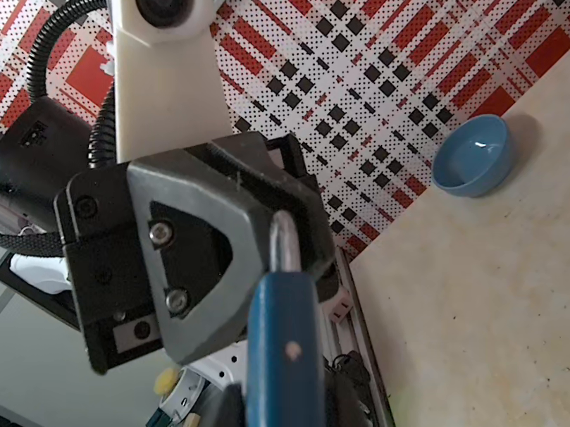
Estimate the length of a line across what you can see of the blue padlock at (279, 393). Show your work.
True span ≈ 1.3 cm
Edges: (244, 393), (325, 393)
Span in pixels = 325 - 244 = 81 px
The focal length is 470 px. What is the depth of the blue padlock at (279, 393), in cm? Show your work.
Depth = focal length * true span / span in pixels = 470 * 1.3 / 81 = 7.5 cm
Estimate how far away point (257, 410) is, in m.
0.074
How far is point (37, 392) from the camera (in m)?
0.951
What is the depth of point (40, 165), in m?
0.231
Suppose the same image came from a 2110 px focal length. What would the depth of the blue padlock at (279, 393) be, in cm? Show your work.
Depth = focal length * true span / span in pixels = 2110 * 1.3 / 81 = 33.9 cm
